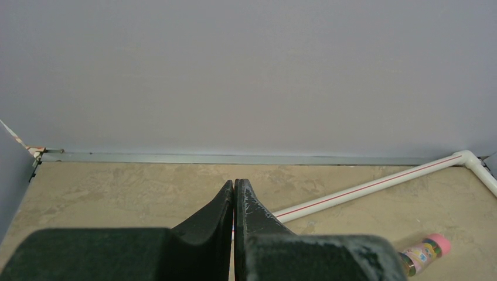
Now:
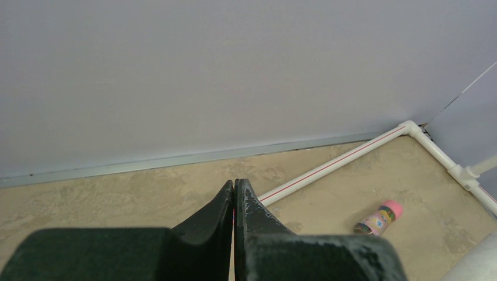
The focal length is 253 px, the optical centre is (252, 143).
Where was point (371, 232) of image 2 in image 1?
[413, 264]
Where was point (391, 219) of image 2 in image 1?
[437, 255]
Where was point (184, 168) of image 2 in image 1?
[226, 168]
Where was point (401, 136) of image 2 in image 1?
[455, 166]
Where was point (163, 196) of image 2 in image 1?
[203, 192]
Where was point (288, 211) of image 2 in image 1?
[323, 227]
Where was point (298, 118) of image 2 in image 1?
[345, 133]
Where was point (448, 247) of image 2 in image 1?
out of view
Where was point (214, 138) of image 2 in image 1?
[258, 142]
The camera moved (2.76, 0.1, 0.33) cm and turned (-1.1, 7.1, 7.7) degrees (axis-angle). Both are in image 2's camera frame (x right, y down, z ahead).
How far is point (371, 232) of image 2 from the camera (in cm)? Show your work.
In image 1: (413, 264)
Lens distortion: small
Without the rotation = (413, 264) rotated by (1.1, -7.1, -7.7) degrees = (384, 231)
Parallax in x = 384 - 371 = 13 px
Pixels from centre = 384 - 252 = 132 px
Depth = (focal length * move right - pixels from centre * move ahead) / parallax = (253 * 2.76 - 132 * 0.33) / 13 = (698.28 - 43.56) / 13 = 654.72 / 13 = 50.4 cm
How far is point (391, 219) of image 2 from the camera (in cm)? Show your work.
In image 1: (437, 255)
Lens distortion: small
Without the rotation = (437, 255) rotated by (1.1, -7.1, -7.7) degrees = (403, 219)
Parallax in x = 403 - 391 = 12 px
Pixels from centre = 403 - 252 = 151 px
Depth = (focal length * move right - pixels from centre * move ahead) / parallax = (253 * 2.76 - 151 * 0.33) / 12 = (698.28 - 49.83) / 12 = 648.45 / 12 = 54.0 cm
